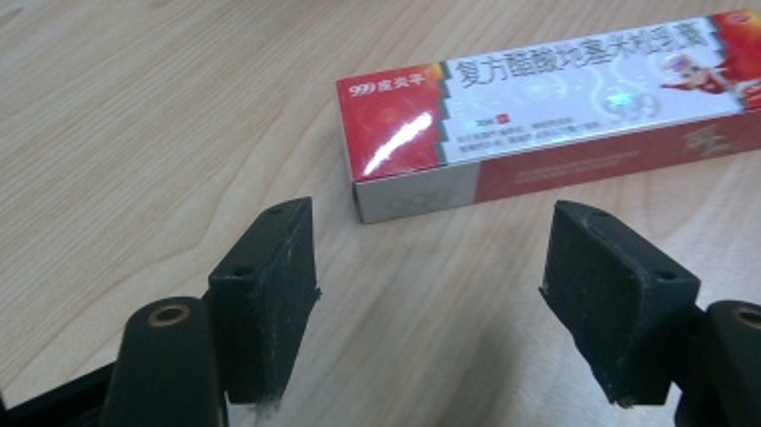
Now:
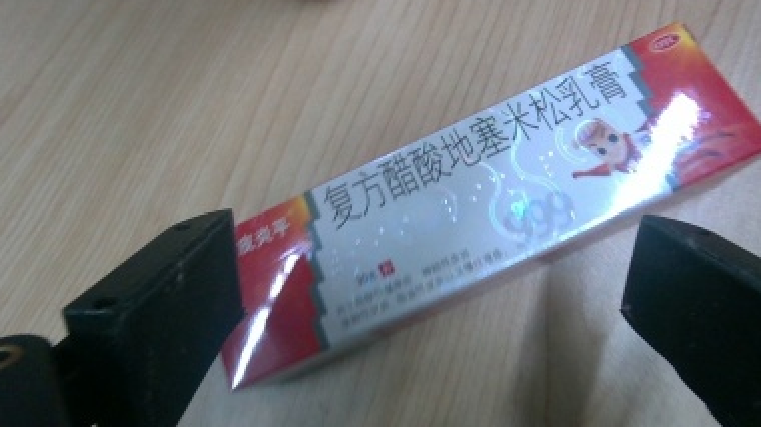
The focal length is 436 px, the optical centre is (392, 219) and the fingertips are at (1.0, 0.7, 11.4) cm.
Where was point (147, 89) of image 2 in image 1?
[294, 2]
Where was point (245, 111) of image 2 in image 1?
[376, 30]
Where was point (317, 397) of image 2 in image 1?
[404, 239]
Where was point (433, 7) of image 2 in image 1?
out of view
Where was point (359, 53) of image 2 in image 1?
[477, 11]
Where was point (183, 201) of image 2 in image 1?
[309, 80]
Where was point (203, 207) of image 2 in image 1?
[326, 87]
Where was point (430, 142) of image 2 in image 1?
[548, 47]
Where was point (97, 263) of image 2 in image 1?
[220, 111]
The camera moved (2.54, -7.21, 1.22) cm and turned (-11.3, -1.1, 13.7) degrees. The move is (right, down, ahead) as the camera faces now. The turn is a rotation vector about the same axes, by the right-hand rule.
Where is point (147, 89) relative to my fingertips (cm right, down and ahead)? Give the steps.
Match in image 1: (294, 2)
Lens distortion: small
Corrected for the turn = (294, 2) rotated by (11.3, 1.1, -13.7) degrees = (226, -82)
Parallax in y = -82 - 89 = -171 px
Pixels from centre = -82 - 219 = -301 px
Depth = (focal length * move down - pixels from centre * move ahead) / parallax = (436 * (-7.21) - (-301) * 1.22) / (-171) = (-3143.56 - (-367.22)) / (-171) = -2776.34 / (-171) = 16.2 cm
Right of the camera = (x - centre x) * depth / focal length = (147 - 392) * 16.2 / 436 = -9.1 cm
Down from the camera = (y - centre y) * depth / focal length = (89 - 219) * 16.2 / 436 = -4.8 cm
From the fingertips = (right, down, depth) - fingertips = (-9.1, -4.8, 16.2) - (1.0, 0.7, 11.4) = (-10.1, -5.5, 4.8) cm
Is that point where the fingertips would close? no
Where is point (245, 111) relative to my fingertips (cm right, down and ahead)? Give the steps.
Match in image 1: (376, 30)
Lens distortion: small
Corrected for the turn = (376, 30) rotated by (11.3, 1.1, -13.7) degrees = (323, -72)
Parallax in y = -72 - 111 = -183 px
Pixels from centre = -72 - 219 = -291 px
Depth = (focal length * move down - pixels from centre * move ahead) / parallax = (436 * (-7.21) - (-291) * 1.22) / (-183) = (-3143.56 - (-355.02)) / (-183) = -2788.54 / (-183) = 15.2 cm
Right of the camera = (x - centre x) * depth / focal length = (245 - 392) * 15.2 / 436 = -5.1 cm
Down from the camera = (y - centre y) * depth / focal length = (111 - 219) * 15.2 / 436 = -3.8 cm
From the fingertips = (right, down, depth) - fingertips = (-5.1, -3.8, 15.2) - (1.0, 0.7, 11.4) = (-6.1, -4.5, 3.8) cm
Is that point where the fingertips would close? no
